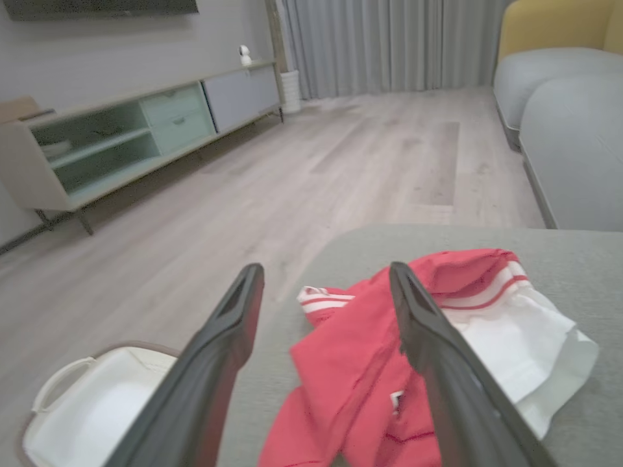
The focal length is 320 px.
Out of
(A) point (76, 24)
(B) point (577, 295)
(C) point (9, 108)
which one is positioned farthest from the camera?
(A) point (76, 24)

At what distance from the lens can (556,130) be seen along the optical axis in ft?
2.88

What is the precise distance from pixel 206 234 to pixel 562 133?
1.22 metres

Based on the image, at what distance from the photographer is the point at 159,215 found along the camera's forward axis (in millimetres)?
1528

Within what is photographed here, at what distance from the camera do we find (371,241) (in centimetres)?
40.4

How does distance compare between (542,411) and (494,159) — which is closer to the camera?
(542,411)

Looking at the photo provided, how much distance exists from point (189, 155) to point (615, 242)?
246.6 cm

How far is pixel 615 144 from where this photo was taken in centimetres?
60.1

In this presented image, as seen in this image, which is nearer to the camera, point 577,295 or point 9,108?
point 577,295

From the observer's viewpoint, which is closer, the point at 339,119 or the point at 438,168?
the point at 438,168

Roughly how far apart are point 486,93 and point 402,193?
6.983 feet

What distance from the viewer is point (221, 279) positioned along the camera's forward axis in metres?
1.01

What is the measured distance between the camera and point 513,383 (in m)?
0.17

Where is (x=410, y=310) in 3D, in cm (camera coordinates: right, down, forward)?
(2.7, 2.1, 8.5)

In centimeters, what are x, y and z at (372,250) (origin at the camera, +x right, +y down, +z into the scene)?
(7.4, 2.1, 38.2)

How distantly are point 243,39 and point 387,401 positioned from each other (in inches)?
124.79

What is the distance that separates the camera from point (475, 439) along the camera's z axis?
5.2 cm

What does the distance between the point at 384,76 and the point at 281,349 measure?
3.65 metres

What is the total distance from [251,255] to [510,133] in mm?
1385

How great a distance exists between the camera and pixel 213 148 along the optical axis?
247.8cm

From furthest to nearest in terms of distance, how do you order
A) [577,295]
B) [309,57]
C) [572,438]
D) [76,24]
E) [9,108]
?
1. [309,57]
2. [76,24]
3. [9,108]
4. [577,295]
5. [572,438]

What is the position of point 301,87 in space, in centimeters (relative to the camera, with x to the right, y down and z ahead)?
(-11.1, -168.9, 374.7)

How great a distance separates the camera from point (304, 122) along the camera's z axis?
2.74 m
